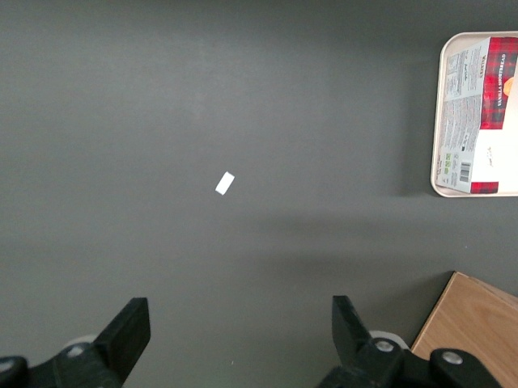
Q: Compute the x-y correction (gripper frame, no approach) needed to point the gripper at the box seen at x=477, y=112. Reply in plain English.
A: Move the gripper 0.316 m right and 0.124 m up.
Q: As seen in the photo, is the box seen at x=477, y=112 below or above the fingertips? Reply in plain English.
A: In the photo, the box seen at x=477, y=112 is above the fingertips.
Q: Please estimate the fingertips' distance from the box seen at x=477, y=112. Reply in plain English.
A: About 0.449 m straight-line.
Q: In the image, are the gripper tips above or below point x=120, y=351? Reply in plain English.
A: In the image, the gripper tips are above point x=120, y=351.
